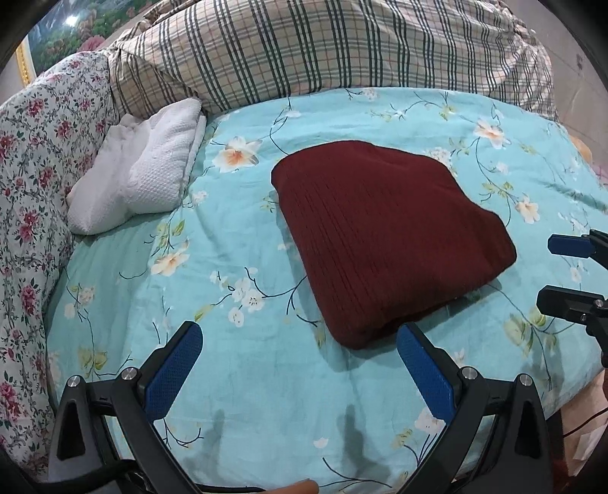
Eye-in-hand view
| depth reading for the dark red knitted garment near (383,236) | 0.19m |
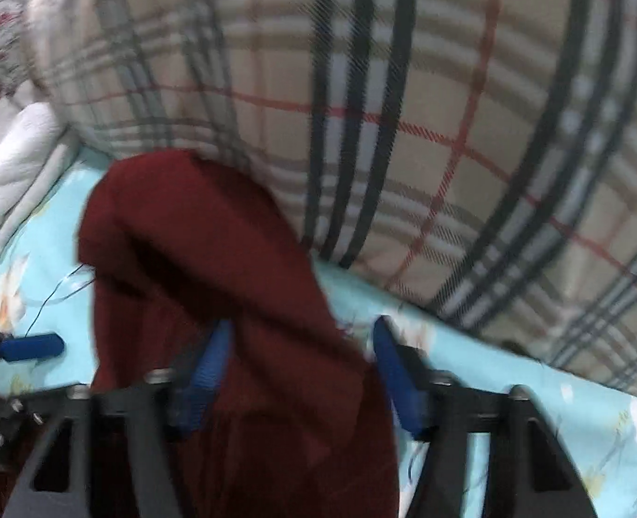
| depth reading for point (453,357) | 0.13m |
